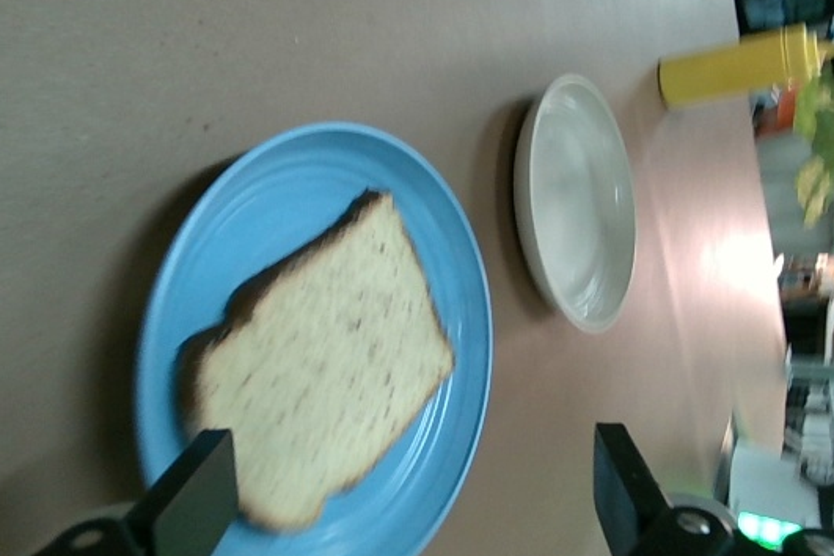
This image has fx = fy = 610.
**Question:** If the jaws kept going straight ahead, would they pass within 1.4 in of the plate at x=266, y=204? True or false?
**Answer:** False.

